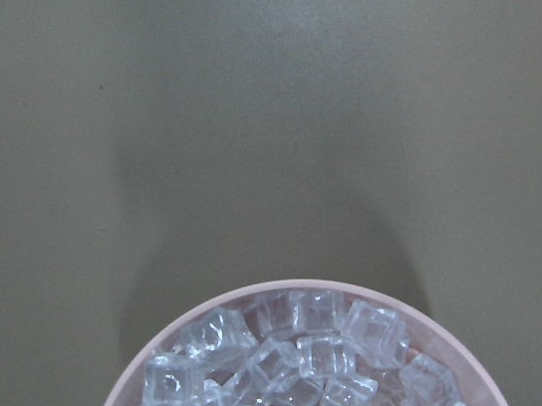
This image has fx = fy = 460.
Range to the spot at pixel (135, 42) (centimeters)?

Approx. 31.3 cm.

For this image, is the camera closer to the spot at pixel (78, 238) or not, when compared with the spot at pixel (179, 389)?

No.

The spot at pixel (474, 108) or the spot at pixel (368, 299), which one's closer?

The spot at pixel (368, 299).

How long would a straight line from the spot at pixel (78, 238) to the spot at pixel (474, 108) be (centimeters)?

Approx. 27.7 cm.

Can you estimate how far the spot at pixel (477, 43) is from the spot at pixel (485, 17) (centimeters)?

Approx. 1.8 cm.

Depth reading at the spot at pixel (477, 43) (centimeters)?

Approx. 29.9 cm.

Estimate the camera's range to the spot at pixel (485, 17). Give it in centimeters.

Approx. 29.9 cm.

